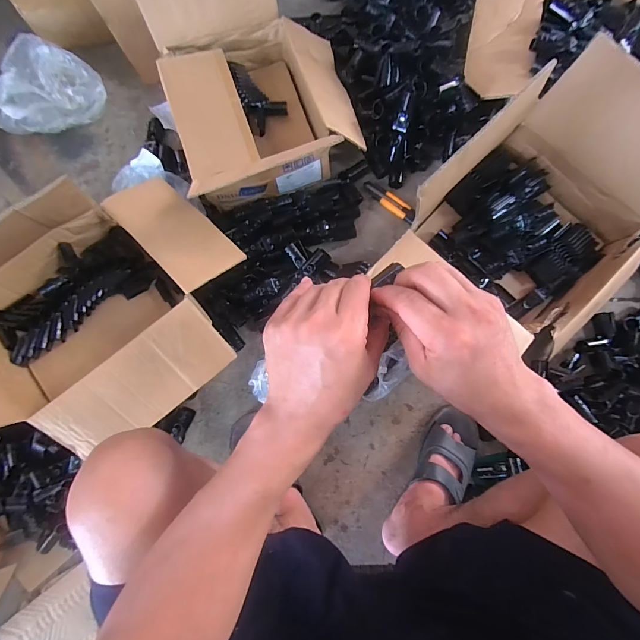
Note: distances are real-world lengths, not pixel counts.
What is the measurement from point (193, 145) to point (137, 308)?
346 mm

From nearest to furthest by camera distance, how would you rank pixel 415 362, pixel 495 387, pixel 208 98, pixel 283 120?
pixel 495 387 < pixel 415 362 < pixel 208 98 < pixel 283 120

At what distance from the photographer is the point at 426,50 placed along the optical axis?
2.579 ft

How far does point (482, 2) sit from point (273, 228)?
2.252 ft

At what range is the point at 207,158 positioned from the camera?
2.271ft

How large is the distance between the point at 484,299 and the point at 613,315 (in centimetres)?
68.2

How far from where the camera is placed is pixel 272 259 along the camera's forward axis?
29.86 inches

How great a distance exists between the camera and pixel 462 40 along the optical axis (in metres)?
0.810

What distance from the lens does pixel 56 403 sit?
0.528 m

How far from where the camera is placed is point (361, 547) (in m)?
0.678

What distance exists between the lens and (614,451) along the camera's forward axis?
25.8 cm

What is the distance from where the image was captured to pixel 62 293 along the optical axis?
66.0cm

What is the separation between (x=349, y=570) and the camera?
45.0 centimetres

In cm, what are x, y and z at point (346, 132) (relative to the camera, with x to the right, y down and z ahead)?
(5.4, -38.1, 72.4)

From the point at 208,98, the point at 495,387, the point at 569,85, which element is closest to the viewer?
the point at 495,387

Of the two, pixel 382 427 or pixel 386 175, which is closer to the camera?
pixel 382 427

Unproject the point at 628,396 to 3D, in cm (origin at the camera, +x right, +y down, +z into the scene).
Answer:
(54.1, 13.6, 61.0)

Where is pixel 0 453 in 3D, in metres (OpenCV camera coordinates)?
(-0.617, 0.258, 0.649)

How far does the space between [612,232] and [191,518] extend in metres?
0.867

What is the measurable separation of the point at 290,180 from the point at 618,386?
73.9cm

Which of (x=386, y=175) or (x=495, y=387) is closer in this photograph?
(x=495, y=387)

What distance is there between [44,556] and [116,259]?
0.614 meters

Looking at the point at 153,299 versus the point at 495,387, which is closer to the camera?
the point at 495,387
